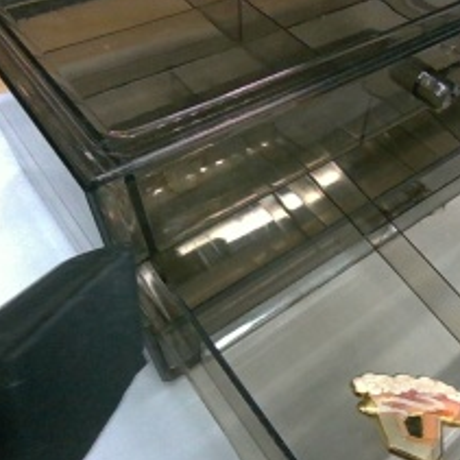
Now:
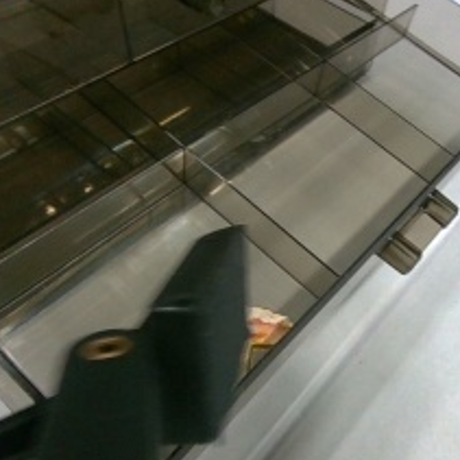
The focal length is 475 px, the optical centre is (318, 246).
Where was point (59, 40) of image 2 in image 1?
[321, 128]
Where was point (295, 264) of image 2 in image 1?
[455, 330]
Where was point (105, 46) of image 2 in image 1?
[348, 131]
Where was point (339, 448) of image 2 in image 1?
out of view
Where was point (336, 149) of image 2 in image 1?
out of view
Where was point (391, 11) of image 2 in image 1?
out of view
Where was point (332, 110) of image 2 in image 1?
out of view
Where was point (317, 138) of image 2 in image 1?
out of view
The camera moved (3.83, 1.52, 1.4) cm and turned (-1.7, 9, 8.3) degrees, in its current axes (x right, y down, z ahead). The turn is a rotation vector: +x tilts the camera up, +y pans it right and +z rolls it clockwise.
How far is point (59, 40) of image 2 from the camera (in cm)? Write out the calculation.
In image 1: (321, 128)
Lens distortion: small
With the camera's turn undone = (321, 128) rotated by (1.7, -9, -8.3) degrees = (227, 117)
Parallax in x = 227 - 59 = 168 px
Pixels from centre = 227 - 318 = -91 px
Depth = (focal length * move right - pixels from centre * move ahead) / parallax = (475 * 3.83 - (-91) * 1.4) / 168 = (1819.25 - (-127.4)) / 168 = 1946.65 / 168 = 11.6 cm
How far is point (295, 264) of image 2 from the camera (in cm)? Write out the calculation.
In image 1: (455, 330)
Lens distortion: small
With the camera's turn undone = (455, 330) rotated by (1.7, -9, -8.3) degrees = (386, 298)
Parallax in x = 386 - 295 = 91 px
Pixels from centre = 386 - 318 = 68 px
Depth = (focal length * move right - pixels from centre * move ahead) / parallax = (475 * 3.83 - 68 * 1.4) / 91 = (1819.25 - 95.2) / 91 = 1724.05 / 91 = 18.9 cm
